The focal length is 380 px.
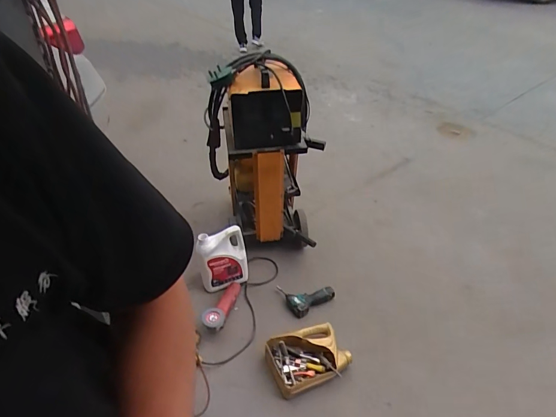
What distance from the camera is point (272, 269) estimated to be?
180.6 centimetres

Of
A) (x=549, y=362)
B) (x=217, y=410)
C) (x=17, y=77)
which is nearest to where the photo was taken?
(x=17, y=77)

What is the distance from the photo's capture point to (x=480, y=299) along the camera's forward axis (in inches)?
66.77

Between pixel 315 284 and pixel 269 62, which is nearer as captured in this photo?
pixel 269 62

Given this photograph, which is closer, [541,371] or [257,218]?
[541,371]

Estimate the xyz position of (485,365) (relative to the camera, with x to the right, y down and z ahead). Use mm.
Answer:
(791, 597, 1433)

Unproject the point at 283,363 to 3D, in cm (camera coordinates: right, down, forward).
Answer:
(2.1, 58.0, 140.8)

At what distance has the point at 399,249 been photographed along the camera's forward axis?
1.982 metres

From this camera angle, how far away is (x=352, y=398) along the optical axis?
52.64 inches

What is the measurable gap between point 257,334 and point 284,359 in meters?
0.193

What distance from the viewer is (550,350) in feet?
4.948

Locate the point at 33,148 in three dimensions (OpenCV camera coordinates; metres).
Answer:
(-0.128, -0.031, 0.197)

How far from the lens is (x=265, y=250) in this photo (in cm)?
185.5

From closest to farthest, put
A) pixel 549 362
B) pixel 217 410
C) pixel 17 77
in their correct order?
pixel 17 77, pixel 217 410, pixel 549 362

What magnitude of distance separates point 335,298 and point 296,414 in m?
0.545

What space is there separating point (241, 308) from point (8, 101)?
1.533 m

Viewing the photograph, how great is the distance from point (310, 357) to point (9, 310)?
1359 millimetres

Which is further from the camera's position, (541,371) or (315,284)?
(315,284)

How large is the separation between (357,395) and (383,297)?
1.654ft

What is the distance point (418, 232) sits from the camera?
2.011 metres

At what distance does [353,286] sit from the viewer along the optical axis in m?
1.803

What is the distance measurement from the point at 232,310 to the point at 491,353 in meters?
1.054

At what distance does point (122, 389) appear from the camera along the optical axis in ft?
1.021
